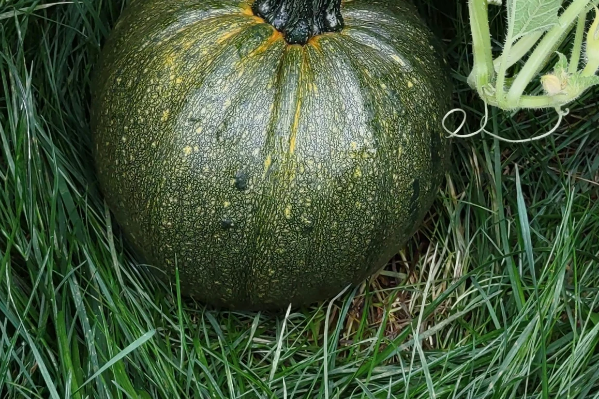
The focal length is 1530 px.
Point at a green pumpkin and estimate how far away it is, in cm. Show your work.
Position in the image: (268, 132)
Endpoints: (96, 94), (440, 169)
Apparent size = sqrt((440 - 96)^2 + (169 - 94)^2) = 352 px
Physical size ≈ 19.2 cm
Distance = focal length * physical size / apparent size = 1530 * 19.2 / 352 = 83.5 cm
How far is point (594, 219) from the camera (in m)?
0.90
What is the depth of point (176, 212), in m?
0.83
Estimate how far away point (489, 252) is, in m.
0.92
